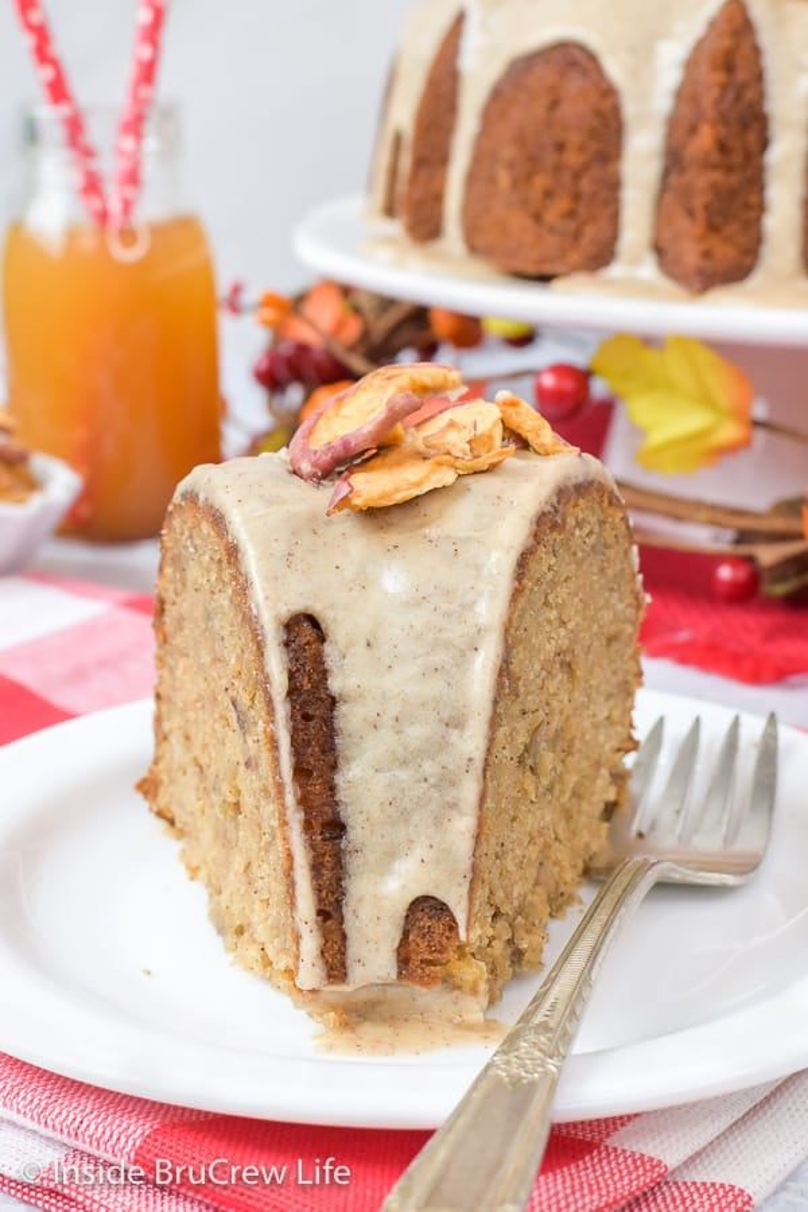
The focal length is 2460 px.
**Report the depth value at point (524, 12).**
22.9 inches

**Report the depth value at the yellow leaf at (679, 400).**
22.0 inches

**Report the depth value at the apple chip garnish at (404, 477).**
14.8 inches

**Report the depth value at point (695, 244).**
21.9 inches

